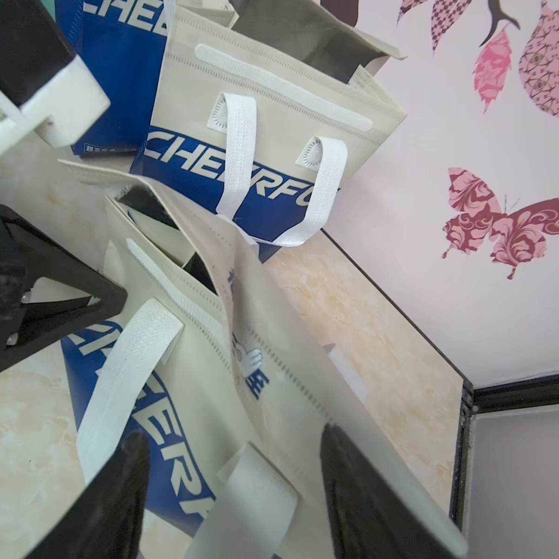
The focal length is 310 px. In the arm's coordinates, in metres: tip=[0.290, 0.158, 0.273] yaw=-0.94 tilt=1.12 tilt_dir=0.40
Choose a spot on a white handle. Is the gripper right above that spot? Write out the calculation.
White handle: at (256, 489)
Spot straight below the gripper: (112, 483)
Offset right in the picture ≈ 0.023 m
Offset up in the picture ≈ -0.009 m
Picture right, in the arm's axes = (cos(yaw), sin(yaw)) = (cos(-0.94), sin(-0.94)) = (0.590, -0.808)
Picture up, in the arm's axes = (-sin(yaw), cos(yaw)) = (0.808, 0.590)
Move = offset right * picture right + offset up * picture up = 0.023 * (0.590, -0.808) + (-0.009) * (0.808, 0.590) = (0.006, -0.024) m
New position = tip + move = (0.290, 0.158) + (0.006, -0.024) = (0.296, 0.134) m
Length of the move = sqrt(0.006^2 + (-0.024)^2) = 0.025 m
Lined up (within 0.02 m)? 0.025 >= 0.02, so no
